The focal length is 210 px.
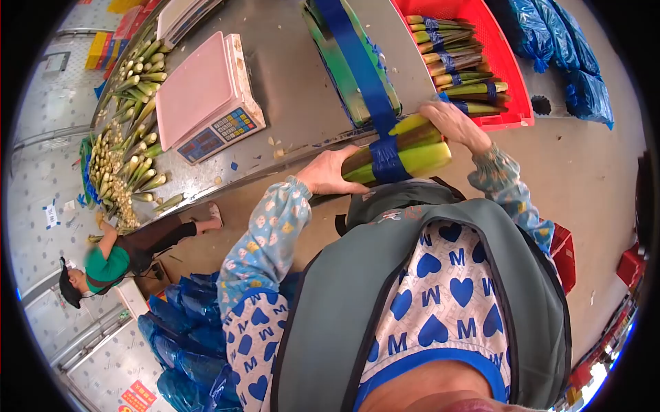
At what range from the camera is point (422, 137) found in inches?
11.72

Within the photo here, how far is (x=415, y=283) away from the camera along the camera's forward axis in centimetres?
17.3

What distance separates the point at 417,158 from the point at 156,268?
3.187 meters

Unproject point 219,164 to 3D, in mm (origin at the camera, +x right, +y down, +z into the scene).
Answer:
(-348, -124, 590)

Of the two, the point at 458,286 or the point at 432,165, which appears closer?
the point at 458,286

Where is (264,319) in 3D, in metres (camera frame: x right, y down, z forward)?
(-0.084, 0.149, 0.233)

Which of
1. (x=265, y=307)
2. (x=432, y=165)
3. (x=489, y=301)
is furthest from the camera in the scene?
(x=432, y=165)

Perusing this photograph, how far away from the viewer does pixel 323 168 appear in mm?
358

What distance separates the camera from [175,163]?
642mm

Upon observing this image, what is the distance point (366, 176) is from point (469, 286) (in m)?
0.251

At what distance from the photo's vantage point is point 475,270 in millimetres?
154

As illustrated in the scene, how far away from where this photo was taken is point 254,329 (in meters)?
0.213

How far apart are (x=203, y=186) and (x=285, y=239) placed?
0.474 meters

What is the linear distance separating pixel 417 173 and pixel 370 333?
10.25 inches

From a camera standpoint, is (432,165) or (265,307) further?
(432,165)

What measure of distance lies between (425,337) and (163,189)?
3.175 feet

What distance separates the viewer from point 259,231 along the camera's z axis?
1.050 ft

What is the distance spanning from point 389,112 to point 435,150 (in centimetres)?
11.3

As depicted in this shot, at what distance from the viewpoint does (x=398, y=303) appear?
158 mm

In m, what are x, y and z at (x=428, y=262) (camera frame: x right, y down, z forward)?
(0.097, 0.057, 0.185)

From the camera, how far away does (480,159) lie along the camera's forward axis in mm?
260

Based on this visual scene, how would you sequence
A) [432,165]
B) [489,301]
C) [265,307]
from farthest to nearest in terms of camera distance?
[432,165], [265,307], [489,301]
